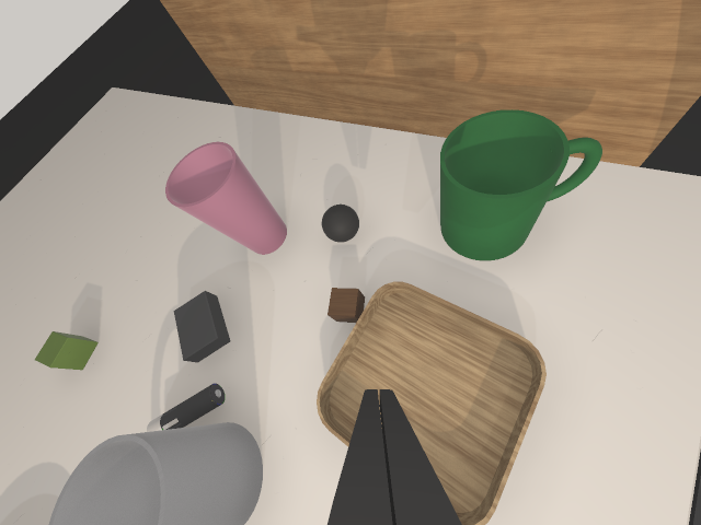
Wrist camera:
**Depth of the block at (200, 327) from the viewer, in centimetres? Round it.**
Estimated at 29 centimetres.

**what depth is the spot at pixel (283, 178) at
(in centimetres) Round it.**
About 38 centimetres.

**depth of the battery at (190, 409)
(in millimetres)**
It's 259 millimetres away.

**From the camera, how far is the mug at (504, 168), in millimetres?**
That's 252 millimetres.

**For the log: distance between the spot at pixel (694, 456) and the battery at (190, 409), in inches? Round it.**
Straight line: 15 inches.

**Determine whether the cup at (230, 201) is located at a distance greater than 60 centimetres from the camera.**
No

